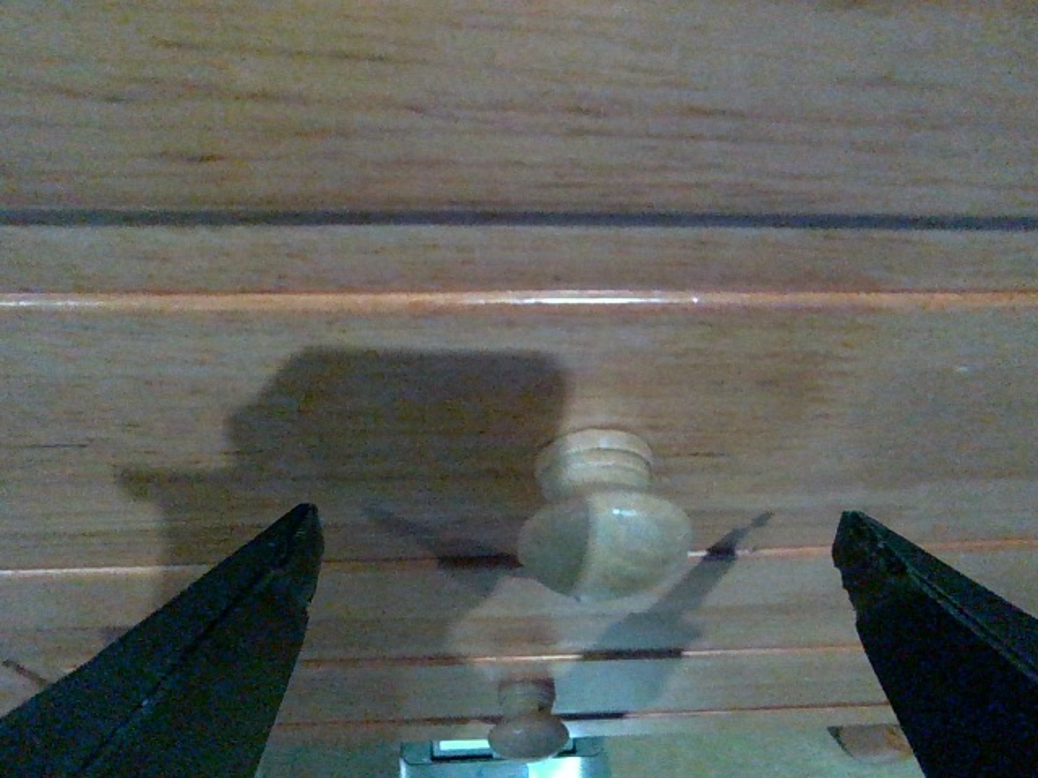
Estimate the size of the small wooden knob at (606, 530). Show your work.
Physical size ≈ 2.4 cm
Endpoints: (592, 598), (628, 433)
Size in pixels = √((628 - 592)² + (598 - 433)²) = 169 px
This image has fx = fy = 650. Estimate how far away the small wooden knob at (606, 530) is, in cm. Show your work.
Depth = focal length · physical size / size in pixels = 650 · 2.4 / 169 = 9.2 cm
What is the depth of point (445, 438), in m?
0.10
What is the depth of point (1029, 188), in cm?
6.9
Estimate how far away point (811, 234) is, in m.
0.07
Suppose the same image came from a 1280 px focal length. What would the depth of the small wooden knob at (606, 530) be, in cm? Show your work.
Depth = focal length · physical size / size in pixels = 1280 · 2.4 / 169 = 18.2 cm
